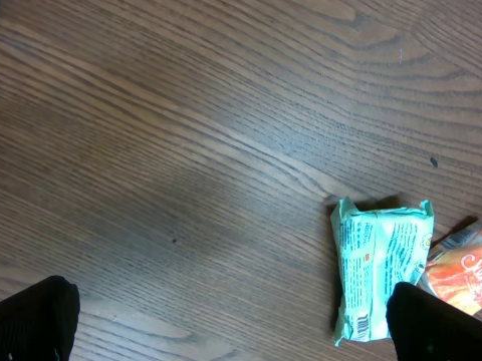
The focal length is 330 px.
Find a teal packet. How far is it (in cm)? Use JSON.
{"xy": [384, 236], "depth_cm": 23.8}
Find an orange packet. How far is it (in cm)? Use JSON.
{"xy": [477, 266], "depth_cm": 24.9}
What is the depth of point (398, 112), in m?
0.26
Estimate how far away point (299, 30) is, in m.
0.24
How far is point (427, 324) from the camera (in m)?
0.08
